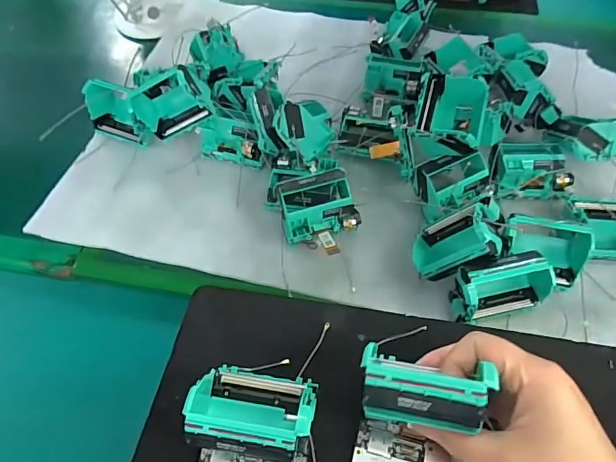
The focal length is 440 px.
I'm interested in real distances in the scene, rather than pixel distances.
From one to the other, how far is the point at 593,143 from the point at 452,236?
0.164m

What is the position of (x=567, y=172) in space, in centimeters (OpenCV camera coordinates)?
(24.6, -5.6, 40.2)

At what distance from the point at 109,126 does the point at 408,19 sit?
0.370 metres

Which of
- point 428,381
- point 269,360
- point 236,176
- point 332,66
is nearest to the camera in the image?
point 428,381

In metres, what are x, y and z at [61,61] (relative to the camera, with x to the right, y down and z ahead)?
(-0.509, -0.352, 0.943)

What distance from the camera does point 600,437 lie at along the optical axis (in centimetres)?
20.8

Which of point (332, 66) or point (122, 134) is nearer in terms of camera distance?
point (122, 134)

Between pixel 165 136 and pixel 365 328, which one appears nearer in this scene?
pixel 365 328

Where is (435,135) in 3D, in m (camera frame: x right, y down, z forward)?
(0.112, -0.083, 0.376)

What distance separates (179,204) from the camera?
0.454 metres

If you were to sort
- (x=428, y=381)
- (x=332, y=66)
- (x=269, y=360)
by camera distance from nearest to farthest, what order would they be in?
(x=428, y=381) → (x=269, y=360) → (x=332, y=66)

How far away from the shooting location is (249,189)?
1.483ft

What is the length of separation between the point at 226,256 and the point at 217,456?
0.603ft

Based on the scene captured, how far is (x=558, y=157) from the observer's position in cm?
40.4

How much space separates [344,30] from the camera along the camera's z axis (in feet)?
1.922

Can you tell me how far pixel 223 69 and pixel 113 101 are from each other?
0.125 m

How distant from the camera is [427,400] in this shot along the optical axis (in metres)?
0.220

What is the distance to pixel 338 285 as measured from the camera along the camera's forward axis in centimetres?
39.1

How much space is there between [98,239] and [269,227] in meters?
0.164

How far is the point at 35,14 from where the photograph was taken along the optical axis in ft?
2.857

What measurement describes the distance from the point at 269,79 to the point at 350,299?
0.852 ft

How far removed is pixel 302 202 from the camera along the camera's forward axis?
409 millimetres

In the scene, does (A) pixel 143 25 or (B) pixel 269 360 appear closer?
(B) pixel 269 360
